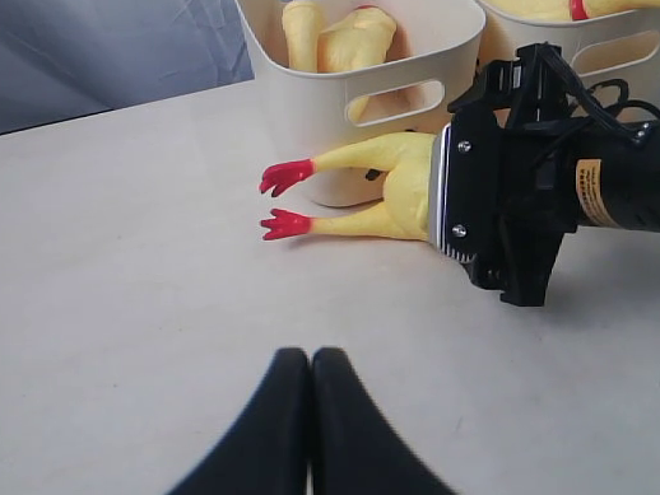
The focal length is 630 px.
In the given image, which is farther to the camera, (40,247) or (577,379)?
(40,247)

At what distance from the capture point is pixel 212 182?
596 mm

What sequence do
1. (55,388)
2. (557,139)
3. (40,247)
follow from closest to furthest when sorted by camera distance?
(557,139), (55,388), (40,247)

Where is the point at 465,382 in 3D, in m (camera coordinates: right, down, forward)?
(0.091, 0.091, 0.431)

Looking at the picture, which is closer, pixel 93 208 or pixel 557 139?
pixel 557 139

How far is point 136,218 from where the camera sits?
569 mm

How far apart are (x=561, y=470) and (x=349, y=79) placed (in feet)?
0.939

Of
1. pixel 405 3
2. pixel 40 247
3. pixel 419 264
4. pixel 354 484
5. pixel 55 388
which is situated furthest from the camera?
pixel 405 3

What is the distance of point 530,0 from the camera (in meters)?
0.533

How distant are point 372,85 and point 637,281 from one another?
244 mm

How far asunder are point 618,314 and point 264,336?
25.5cm

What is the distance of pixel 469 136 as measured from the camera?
32.9 cm

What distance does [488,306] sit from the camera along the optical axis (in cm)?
47.3

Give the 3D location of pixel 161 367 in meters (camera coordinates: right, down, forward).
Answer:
(-0.122, 0.087, 0.455)

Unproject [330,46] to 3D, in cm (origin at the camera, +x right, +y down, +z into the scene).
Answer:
(0.1, -18.8, 57.9)

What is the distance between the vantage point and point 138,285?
511 millimetres

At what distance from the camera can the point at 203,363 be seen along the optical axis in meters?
0.455

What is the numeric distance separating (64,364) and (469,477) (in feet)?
0.964

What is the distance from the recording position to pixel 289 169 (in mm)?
480

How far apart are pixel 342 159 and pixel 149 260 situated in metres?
0.187

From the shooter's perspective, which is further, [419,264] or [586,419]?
[419,264]

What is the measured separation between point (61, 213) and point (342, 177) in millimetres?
270

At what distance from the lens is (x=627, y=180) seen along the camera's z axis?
29.4cm
